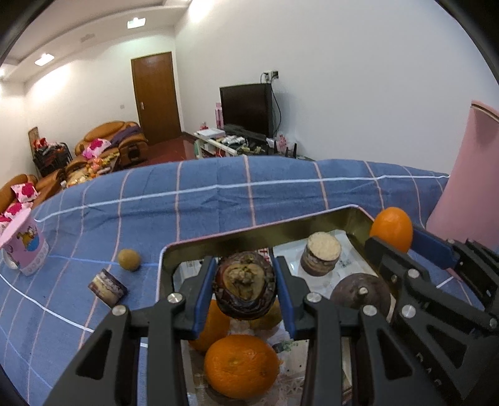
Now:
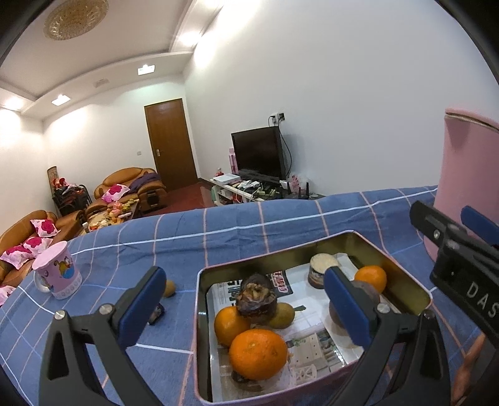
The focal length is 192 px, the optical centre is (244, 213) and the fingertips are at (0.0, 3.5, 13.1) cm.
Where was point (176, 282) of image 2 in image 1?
[143, 252]
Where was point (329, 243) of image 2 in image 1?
[328, 218]
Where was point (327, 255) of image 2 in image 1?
[326, 234]
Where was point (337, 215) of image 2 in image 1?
[338, 183]
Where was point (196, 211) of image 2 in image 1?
[169, 165]
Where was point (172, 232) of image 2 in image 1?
[140, 190]
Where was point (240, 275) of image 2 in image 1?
[217, 252]
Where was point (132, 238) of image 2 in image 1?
[98, 199]
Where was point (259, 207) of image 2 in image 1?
[245, 162]
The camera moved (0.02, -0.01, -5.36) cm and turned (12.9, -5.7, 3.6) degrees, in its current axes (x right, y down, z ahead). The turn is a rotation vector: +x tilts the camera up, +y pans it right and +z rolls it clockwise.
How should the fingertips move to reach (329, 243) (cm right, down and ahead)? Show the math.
Match in image 1: (328, 218)
Lens distortion: small
With the camera's turn undone = (328, 218) rotated by (-12.9, 5.7, -3.6) degrees = (356, 257)
Disparity in x = 356 - 329 = 27 px
Pixels from centre = 356 - 244 = 112 px
Depth = (focal length · move right - pixels from centre · move ahead) / disparity = (192 · 0.02 - 112 · (-5.36)) / 27 = (3.84 - (-600.32)) / 27 = 604.16 / 27 = 22.4 cm
Right of the camera ≈ 10.9 cm
Down from the camera ≈ 3.8 cm
From the fingertips = (right, down, depth) - fingertips = (10.9, 3.8, 22.4) - (0.0, 3.5, 13.1) = (10.9, 0.3, 9.3) cm
Between the fingers? no
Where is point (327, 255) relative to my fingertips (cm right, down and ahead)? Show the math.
Match in image 1: (326, 234)
Lens distortion: small
With the camera's turn undone = (326, 234) rotated by (-12.9, 5.7, -3.6) degrees = (357, 275)
Disparity in x = 357 - 327 = 30 px
Pixels from centre = 357 - 244 = 113 px
Depth = (focal length · move right - pixels from centre · move ahead) / disparity = (192 · 0.02 - 113 · (-5.36)) / 30 = (3.84 - (-605.68)) / 30 = 609.52 / 30 = 20.3 cm
Right of the camera ≈ 9.6 cm
Down from the camera ≈ 4.8 cm
From the fingertips = (right, down, depth) - fingertips = (9.6, 4.8, 20.3) - (0.0, 3.5, 13.1) = (9.6, 1.3, 7.2) cm
Between the fingers? no
